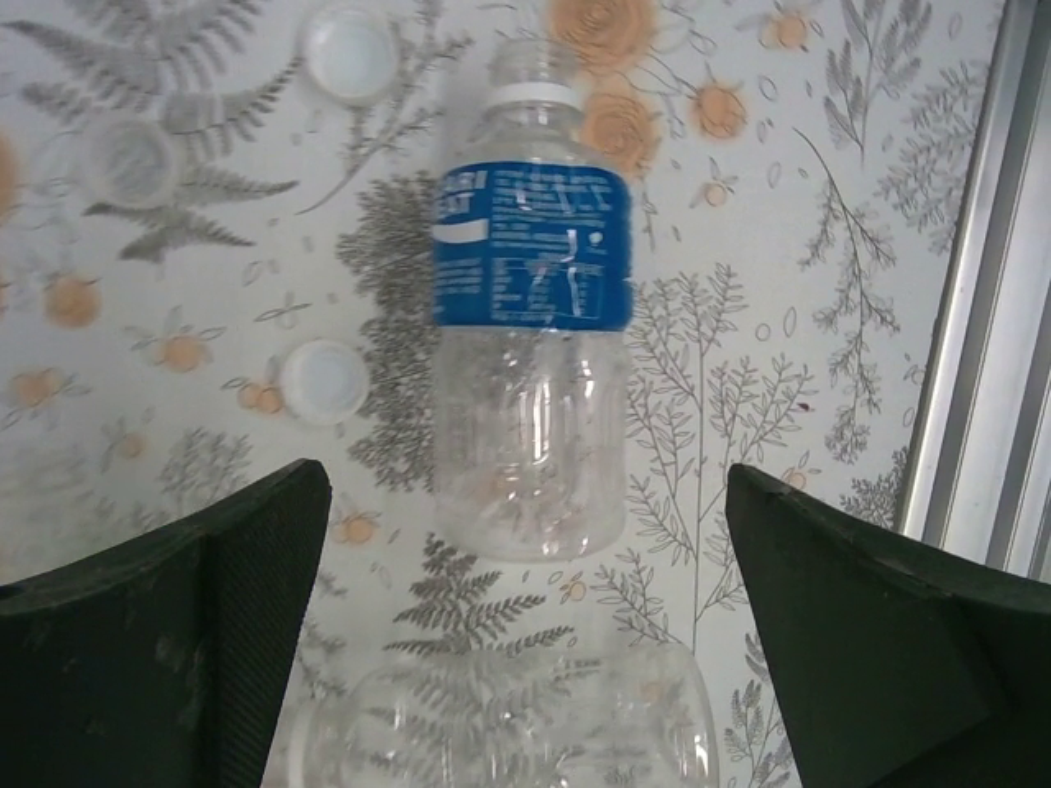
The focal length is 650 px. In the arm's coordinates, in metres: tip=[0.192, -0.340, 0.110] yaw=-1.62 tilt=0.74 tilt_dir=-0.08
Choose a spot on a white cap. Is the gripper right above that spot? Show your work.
White cap: at (350, 56)
Where the gripper would land: (521, 416)
Error right in the picture ~ -0.061 m
Error up in the picture ~ 0.129 m
Picture right, in the arm's axes = (cos(yaw), sin(yaw)) = (cos(-1.62), sin(-1.62)) = (-0.049, -0.999)
Picture up, in the arm's axes = (-sin(yaw), cos(yaw)) = (0.999, -0.049)
Move = error right * picture right + error up * picture up = -0.061 * (-0.049, -0.999) + 0.129 * (0.999, -0.049) = (0.132, 0.055) m
Goal = tip + move = (0.192, -0.340) + (0.132, 0.055) = (0.324, -0.285) m
Distance to move = sqrt(0.132**2 + 0.055**2) = 0.143 m
Lined up (within 0.02 m)? 0.143 >= 0.02, so no
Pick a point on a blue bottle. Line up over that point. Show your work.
Blue bottle: at (529, 329)
Where the gripper would land: (521, 416)
Error right in the picture ~ 0.002 m
Error up in the picture ~ 0.032 m
Picture right, in the arm's axes = (cos(yaw), sin(yaw)) = (cos(-1.62), sin(-1.62)) = (-0.049, -0.999)
Picture up, in the arm's axes = (-sin(yaw), cos(yaw)) = (0.999, -0.049)
Move = error right * picture right + error up * picture up = 0.002 * (-0.049, -0.999) + 0.032 * (0.999, -0.049) = (0.032, -0.004) m
Goal = tip + move = (0.192, -0.340) + (0.032, -0.004) = (0.224, -0.344) m
Distance to move = sqrt(0.032**2 + (-0.004)**2) = 0.032 m
Lined up before the move (within 0.02 m)? 0.032 >= 0.02, so no
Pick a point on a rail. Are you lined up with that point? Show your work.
Rail: at (986, 279)
Where the gripper would land: (521, 416)
Error right in the picture ~ 0.184 m
Error up in the picture ~ 0.050 m
Picture right, in the arm's axes = (cos(yaw), sin(yaw)) = (cos(-1.62), sin(-1.62)) = (-0.049, -0.999)
Picture up, in the arm's axes = (-sin(yaw), cos(yaw)) = (0.999, -0.049)
Move = error right * picture right + error up * picture up = 0.184 * (-0.049, -0.999) + 0.050 * (0.999, -0.049) = (0.041, -0.186) m
Goal = tip + move = (0.192, -0.340) + (0.041, -0.186) = (0.233, -0.526) m
Distance to move = sqrt(0.041**2 + (-0.186)**2) = 0.190 m
Lined up (within 0.02 m)? 0.190 >= 0.02, so no
